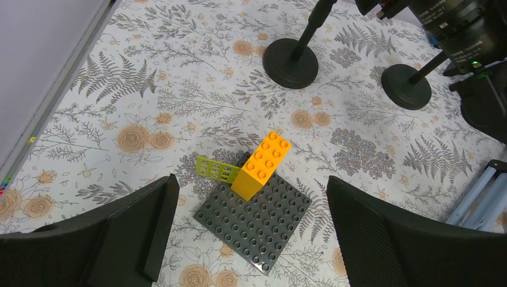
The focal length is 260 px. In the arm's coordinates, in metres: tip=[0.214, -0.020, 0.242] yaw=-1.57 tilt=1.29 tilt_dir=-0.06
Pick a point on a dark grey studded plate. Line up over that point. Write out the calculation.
Dark grey studded plate: pixel (257, 221)
Where the gripper would land: (219, 225)
Error right in the picture ≈ 0.054 m
Error up in the picture ≈ 0.007 m
Picture right, in the arm's axes = (cos(yaw), sin(yaw)) = (cos(-1.57), sin(-1.57)) = (0.001, -1.000)
Picture up, in the arm's axes = (-sin(yaw), cos(yaw)) = (1.000, 0.001)
Move = error right * picture right + error up * picture up = 0.054 * (0.001, -1.000) + 0.007 * (1.000, 0.001) = (0.007, -0.054) m
New position = tip + move = (0.214, -0.020) + (0.007, -0.054) = (0.221, -0.074) m
Length of the move = sqrt(0.007^2 + (-0.054)^2) = 0.054 m
Lined up already (within 0.02 m)? 0.054 >= 0.02, so no
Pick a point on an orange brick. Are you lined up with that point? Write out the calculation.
Orange brick: pixel (263, 164)
Where the gripper would land: (219, 225)
Error right in the picture ≈ 0.039 m
Error up in the picture ≈ 0.057 m
Picture right, in the arm's axes = (cos(yaw), sin(yaw)) = (cos(-1.57), sin(-1.57)) = (0.001, -1.000)
Picture up, in the arm's axes = (-sin(yaw), cos(yaw)) = (1.000, 0.001)
Move = error right * picture right + error up * picture up = 0.039 * (0.001, -1.000) + 0.057 * (1.000, 0.001) = (0.057, -0.039) m
New position = tip + move = (0.214, -0.020) + (0.057, -0.039) = (0.271, -0.059) m
Length of the move = sqrt(0.057^2 + (-0.039)^2) = 0.069 m
Lined up (within 0.02 m)? 0.069 >= 0.02, so no
